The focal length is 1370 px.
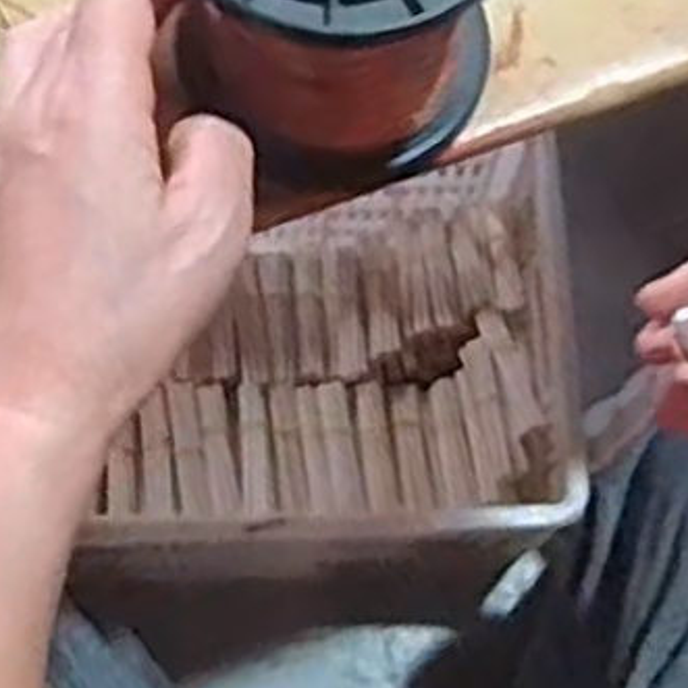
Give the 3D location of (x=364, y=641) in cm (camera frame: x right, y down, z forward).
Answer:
(1.7, 24.0, 110.9)

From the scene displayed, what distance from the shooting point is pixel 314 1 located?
33.9cm

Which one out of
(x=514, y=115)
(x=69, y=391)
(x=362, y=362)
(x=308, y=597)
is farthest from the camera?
(x=308, y=597)

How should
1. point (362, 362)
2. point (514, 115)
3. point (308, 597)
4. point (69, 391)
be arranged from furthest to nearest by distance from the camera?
point (308, 597) > point (362, 362) > point (514, 115) > point (69, 391)

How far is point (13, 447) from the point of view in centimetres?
32.1

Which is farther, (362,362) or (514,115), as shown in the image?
(362,362)

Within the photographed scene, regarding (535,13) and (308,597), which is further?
(308,597)

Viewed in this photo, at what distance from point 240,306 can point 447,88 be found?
0.617 metres

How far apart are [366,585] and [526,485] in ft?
0.625

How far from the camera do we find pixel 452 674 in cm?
109.1

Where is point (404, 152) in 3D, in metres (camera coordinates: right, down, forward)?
(0.018, -0.058, 0.415)

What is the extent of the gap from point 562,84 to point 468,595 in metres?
0.735

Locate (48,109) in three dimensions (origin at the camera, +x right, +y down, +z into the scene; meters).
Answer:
(-0.075, -0.060, 0.343)

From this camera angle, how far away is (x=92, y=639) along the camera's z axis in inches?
27.67

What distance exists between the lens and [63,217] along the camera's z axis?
13.15 inches

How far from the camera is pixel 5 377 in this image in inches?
12.93

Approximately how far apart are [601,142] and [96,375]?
0.958 meters

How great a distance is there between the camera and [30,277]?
33.2cm

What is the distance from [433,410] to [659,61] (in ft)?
1.928

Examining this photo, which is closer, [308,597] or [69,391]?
[69,391]

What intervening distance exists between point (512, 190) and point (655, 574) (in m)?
0.475

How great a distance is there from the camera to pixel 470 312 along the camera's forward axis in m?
1.012

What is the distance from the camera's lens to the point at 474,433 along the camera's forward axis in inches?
38.65
